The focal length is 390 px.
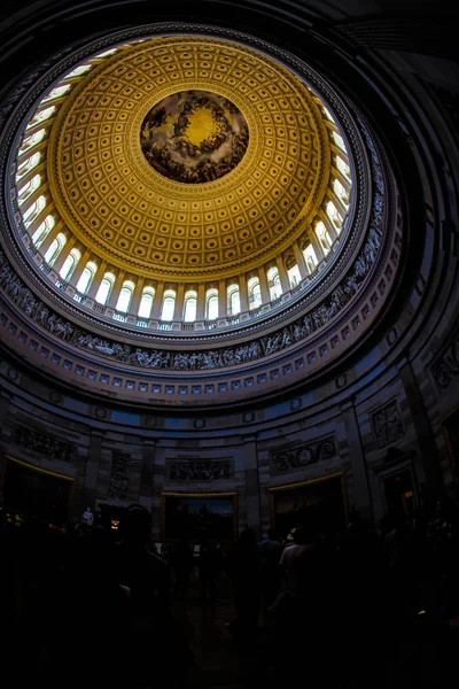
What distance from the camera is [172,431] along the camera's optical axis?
22.6 m

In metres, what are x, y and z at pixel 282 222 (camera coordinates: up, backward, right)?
(8.99, -28.80, 3.93)

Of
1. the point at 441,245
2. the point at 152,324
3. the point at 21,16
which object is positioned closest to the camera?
the point at 21,16

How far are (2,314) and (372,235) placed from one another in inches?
724

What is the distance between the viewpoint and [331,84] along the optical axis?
45.5ft

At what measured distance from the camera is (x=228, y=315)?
27516 millimetres

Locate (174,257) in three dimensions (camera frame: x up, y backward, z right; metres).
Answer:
(6.83, -30.84, -4.30)

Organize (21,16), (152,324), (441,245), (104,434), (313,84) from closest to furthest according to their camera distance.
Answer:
(21,16), (441,245), (313,84), (104,434), (152,324)

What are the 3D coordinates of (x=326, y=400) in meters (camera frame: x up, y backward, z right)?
(-2.76, -19.39, 4.81)

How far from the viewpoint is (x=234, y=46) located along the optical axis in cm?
2344

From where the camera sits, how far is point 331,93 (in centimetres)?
1648

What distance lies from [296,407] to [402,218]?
10366 millimetres

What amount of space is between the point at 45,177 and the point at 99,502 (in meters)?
19.9

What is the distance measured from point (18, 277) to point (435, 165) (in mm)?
19746

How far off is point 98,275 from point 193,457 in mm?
14509

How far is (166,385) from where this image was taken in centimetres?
2428

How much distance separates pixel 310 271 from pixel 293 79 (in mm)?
11489

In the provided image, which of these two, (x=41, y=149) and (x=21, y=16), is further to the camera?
(x=41, y=149)

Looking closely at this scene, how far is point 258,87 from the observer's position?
25812 mm

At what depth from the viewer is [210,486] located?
2094 cm

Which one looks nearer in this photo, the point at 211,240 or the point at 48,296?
the point at 48,296

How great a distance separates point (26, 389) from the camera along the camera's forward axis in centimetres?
1925

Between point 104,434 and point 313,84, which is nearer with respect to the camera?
point 313,84
